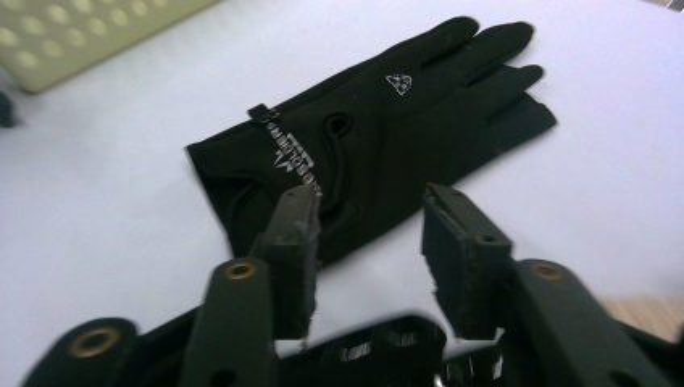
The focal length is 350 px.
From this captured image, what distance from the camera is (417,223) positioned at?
16.2cm

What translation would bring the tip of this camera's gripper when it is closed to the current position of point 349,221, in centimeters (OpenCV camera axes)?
(-0.5, 0.4, 4.2)

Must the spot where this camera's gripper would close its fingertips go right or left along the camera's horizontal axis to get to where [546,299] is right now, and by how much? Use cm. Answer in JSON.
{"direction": "right", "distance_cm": 2.7}

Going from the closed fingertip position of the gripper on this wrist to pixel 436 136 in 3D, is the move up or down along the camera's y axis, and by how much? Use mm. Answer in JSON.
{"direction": "up", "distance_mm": 38}

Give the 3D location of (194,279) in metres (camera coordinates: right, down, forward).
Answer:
(-0.065, 0.038, 0.155)

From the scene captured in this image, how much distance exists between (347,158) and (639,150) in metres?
0.15

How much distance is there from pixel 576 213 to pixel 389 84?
0.367 ft

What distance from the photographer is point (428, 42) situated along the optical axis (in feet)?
0.68

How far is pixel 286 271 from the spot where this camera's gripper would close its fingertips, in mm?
43

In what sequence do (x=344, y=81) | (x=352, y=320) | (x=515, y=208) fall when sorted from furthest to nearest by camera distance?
1. (x=344, y=81)
2. (x=515, y=208)
3. (x=352, y=320)

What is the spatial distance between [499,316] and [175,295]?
13.2 centimetres

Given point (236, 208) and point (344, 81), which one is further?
point (344, 81)

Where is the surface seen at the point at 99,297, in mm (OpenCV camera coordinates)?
(-106, 45, 153)

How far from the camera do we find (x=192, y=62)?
9.08 inches

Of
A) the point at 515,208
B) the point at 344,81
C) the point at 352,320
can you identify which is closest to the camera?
the point at 352,320

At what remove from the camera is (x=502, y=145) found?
0.588 ft

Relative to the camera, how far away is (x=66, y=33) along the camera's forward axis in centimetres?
21.5

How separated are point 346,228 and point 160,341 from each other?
0.10 meters

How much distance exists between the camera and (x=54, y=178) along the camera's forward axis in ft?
0.61

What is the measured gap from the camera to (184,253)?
0.16 meters

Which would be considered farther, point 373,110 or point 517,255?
point 373,110

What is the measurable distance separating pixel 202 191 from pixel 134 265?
0.05 m

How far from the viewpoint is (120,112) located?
0.690ft

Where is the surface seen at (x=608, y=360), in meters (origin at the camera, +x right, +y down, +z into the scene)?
(0.038, 0.023, 0.049)

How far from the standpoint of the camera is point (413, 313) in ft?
0.43

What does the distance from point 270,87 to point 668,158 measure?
21.6 centimetres

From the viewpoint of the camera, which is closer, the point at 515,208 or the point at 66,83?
the point at 515,208
